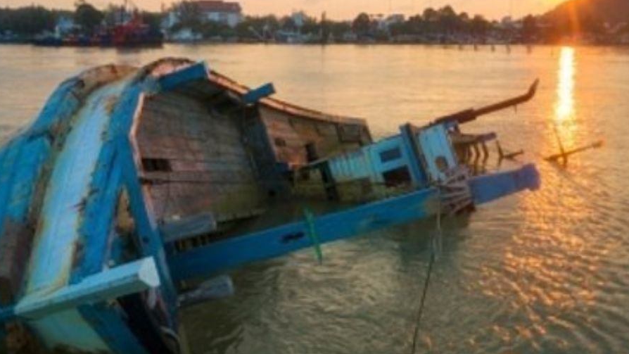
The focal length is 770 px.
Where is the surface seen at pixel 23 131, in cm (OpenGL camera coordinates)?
(-367, 57, -961)

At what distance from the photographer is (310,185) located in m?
15.6

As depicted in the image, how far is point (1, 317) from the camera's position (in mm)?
6929

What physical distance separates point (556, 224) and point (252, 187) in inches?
225

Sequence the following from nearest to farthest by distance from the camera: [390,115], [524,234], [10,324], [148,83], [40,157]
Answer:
1. [10,324]
2. [40,157]
3. [148,83]
4. [524,234]
5. [390,115]

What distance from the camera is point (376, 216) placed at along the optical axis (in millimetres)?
7843

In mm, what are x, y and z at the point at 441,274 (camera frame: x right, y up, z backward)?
(1871, -1434, -11587)

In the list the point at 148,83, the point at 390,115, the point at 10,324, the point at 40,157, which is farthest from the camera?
the point at 390,115

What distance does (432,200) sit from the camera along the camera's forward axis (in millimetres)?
7876

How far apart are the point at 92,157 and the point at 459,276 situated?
5.86 m

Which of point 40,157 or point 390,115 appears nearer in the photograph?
point 40,157

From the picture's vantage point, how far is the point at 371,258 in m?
12.4

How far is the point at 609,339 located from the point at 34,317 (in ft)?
20.9

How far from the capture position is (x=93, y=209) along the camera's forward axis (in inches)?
286

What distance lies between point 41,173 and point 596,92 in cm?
4234

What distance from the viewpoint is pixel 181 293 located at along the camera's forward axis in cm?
793

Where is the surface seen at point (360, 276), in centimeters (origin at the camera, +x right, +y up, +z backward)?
(67, -146, -1139)

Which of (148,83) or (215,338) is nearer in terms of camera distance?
(215,338)

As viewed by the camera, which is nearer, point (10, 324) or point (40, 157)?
point (10, 324)

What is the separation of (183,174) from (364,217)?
499 cm

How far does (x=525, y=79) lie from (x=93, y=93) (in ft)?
178

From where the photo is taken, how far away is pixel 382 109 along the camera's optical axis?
116ft

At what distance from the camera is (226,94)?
14.0m
